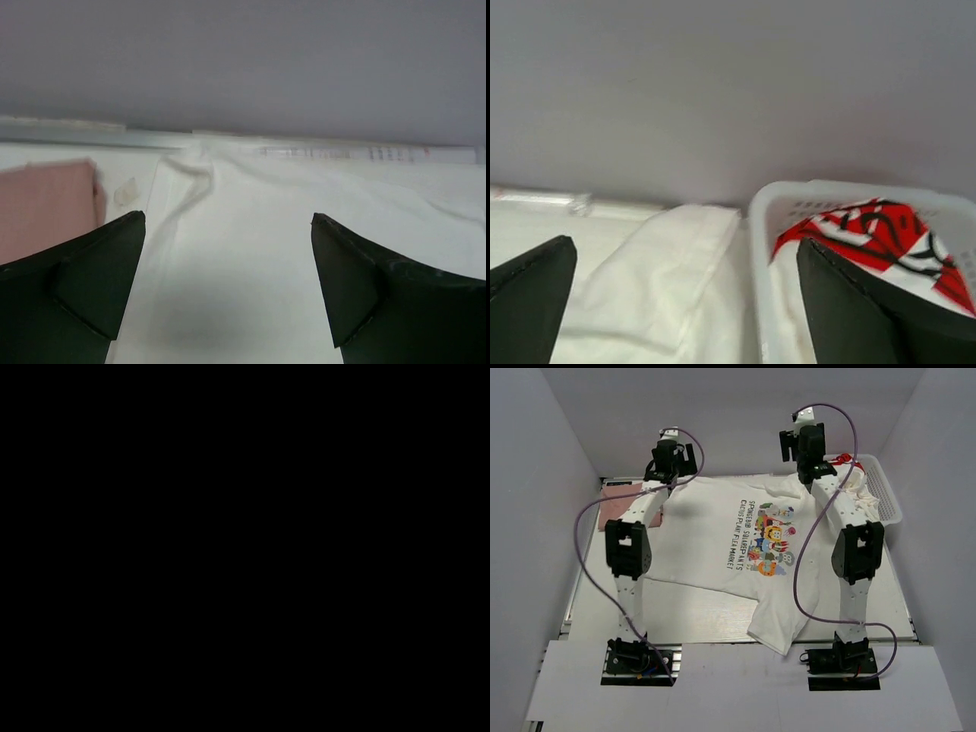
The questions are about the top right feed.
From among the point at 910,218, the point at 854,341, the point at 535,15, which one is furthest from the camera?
the point at 910,218

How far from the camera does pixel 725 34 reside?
252 millimetres

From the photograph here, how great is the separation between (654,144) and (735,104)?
0.273 feet

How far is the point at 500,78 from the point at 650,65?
0.10 metres

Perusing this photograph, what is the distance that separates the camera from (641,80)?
28.2 cm

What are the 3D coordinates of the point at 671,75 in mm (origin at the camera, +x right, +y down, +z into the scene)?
(-42, -71, 280)

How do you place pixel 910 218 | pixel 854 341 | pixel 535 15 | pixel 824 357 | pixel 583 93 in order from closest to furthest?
pixel 854 341 < pixel 824 357 < pixel 535 15 < pixel 583 93 < pixel 910 218

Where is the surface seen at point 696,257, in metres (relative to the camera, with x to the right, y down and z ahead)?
(-0.038, 0.079, 0.428)

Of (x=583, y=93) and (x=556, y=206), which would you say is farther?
(x=556, y=206)

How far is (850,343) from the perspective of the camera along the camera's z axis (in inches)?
3.90

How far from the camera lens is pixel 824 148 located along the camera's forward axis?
1.211 feet

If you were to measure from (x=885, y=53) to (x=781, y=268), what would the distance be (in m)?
0.17

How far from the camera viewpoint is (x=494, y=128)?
1.049 ft

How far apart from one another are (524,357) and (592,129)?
0.25 meters

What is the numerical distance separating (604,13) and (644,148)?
0.14 meters

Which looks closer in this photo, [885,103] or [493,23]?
[493,23]

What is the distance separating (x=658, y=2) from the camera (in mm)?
229

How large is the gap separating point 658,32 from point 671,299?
0.839ft

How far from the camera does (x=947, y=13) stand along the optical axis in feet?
0.81

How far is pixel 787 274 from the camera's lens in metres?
0.33

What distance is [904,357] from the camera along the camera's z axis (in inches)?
2.91

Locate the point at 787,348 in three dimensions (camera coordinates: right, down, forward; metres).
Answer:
(0.041, 0.125, 0.307)

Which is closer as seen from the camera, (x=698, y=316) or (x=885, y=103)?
(x=885, y=103)
